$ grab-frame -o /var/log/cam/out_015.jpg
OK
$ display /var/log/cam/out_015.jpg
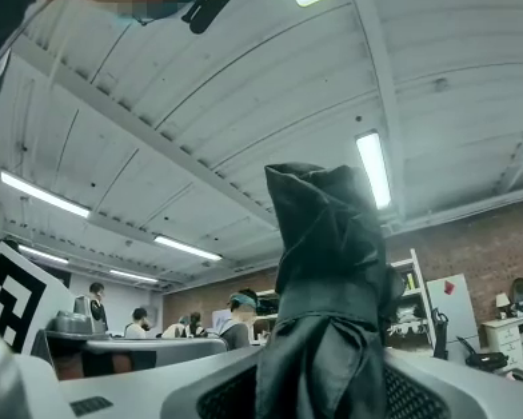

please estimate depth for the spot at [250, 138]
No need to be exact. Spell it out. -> Seven feet.
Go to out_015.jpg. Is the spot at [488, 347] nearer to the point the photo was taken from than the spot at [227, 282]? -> Yes.
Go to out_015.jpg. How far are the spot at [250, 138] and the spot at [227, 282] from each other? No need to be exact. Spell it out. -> Thirteen feet.
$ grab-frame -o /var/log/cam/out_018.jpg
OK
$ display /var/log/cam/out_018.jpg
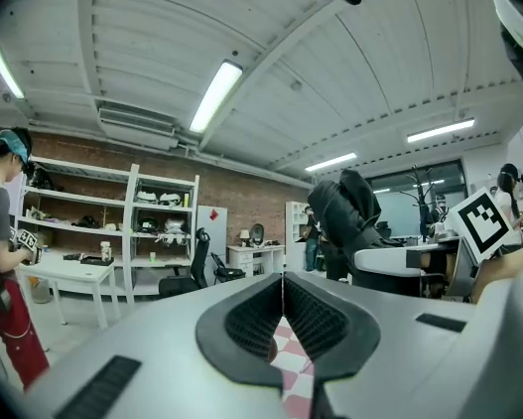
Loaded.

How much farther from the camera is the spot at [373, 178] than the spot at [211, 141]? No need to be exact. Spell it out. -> Three feet.
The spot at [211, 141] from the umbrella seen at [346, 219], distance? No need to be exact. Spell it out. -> Eleven feet.
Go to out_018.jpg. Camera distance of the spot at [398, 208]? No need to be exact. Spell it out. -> Ten feet.
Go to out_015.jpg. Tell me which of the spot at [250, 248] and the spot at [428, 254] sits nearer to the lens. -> The spot at [428, 254].
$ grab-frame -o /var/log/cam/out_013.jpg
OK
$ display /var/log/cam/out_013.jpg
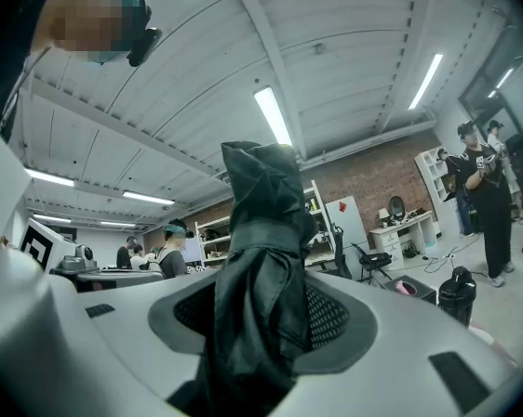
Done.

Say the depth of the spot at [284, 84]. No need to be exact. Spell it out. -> Four feet.
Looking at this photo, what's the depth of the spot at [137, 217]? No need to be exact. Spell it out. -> Fourteen feet.
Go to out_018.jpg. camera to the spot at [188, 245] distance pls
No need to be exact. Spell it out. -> Eight feet.
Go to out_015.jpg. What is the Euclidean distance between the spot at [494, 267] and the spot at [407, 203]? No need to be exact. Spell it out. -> Six feet.
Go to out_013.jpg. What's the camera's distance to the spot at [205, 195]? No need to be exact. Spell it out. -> Fourteen feet.
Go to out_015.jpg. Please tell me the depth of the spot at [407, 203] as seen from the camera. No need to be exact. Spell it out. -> Nine feet.
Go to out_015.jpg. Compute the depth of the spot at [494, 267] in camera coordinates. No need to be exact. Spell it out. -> Five feet.
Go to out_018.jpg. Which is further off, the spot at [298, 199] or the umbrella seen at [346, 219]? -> The spot at [298, 199].
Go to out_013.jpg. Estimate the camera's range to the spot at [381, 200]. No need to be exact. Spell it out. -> Eight feet.
